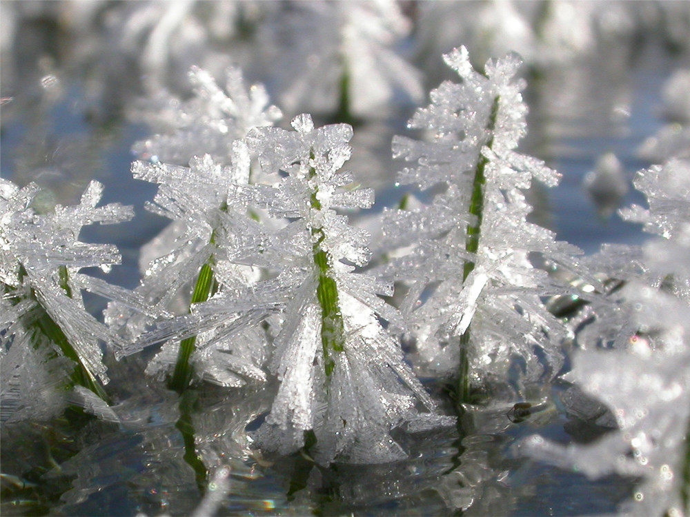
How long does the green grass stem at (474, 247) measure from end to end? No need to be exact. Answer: ~2 in
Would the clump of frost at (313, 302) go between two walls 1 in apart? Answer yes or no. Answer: No
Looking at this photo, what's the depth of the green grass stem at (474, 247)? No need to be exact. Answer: ~8 in
